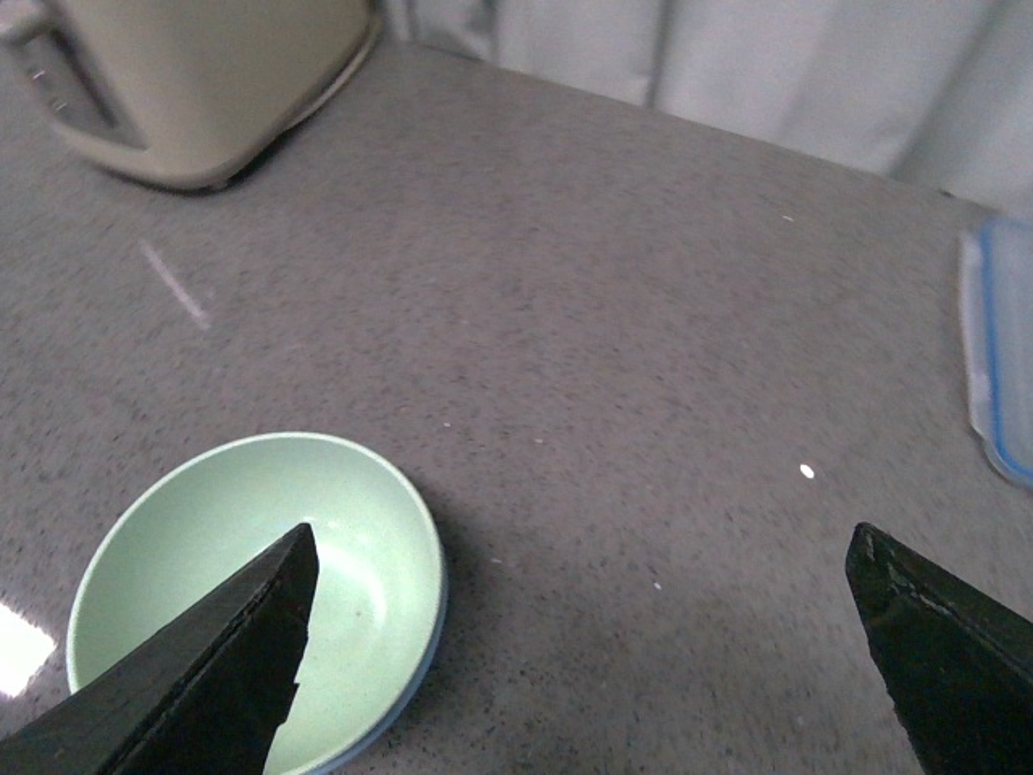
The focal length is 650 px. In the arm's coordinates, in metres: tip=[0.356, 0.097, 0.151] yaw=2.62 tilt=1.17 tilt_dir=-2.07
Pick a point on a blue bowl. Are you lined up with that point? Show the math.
Blue bowl: pixel (417, 674)
Spot straight below the gripper: (549, 748)
Error right in the picture ≈ -0.048 m
Error up in the picture ≈ 0.015 m
Picture right, in the arm's axes = (cos(yaw), sin(yaw)) = (cos(2.62), sin(2.62)) = (-0.867, 0.498)
Picture up, in the arm's axes = (-sin(yaw), cos(yaw)) = (-0.498, -0.867)
Move = error right × picture right + error up × picture up = -0.048 × (-0.867, 0.498) + 0.015 × (-0.498, -0.867) = (0.034, -0.037) m
Target = tip + move = (0.356, 0.097) + (0.034, -0.037) = (0.390, 0.060) m
Length of the move = √(0.034² + (-0.037)²) = 0.050 m
Lined up (within 0.02 m)? 0.050 ≥ 0.02, so no
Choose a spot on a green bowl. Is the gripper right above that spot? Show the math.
Green bowl: pixel (210, 557)
Spot straight below the gripper: (549, 748)
Error right in the picture ≈ -0.152 m
Error up in the picture ≈ 0.070 m
Picture right, in the arm's axes = (cos(yaw), sin(yaw)) = (cos(2.62), sin(2.62)) = (-0.867, 0.498)
Picture up, in the arm's axes = (-sin(yaw), cos(yaw)) = (-0.498, -0.867)
Move = error right × picture right + error up × picture up = -0.152 × (-0.867, 0.498) + 0.070 × (-0.498, -0.867) = (0.097, -0.136) m
Target = tip + move = (0.356, 0.097) + (0.097, -0.136) = (0.453, -0.039) m
Length of the move = √(0.097² + (-0.136)²) = 0.167 m
Lined up (within 0.02 m)? 0.167 ≥ 0.02, so no
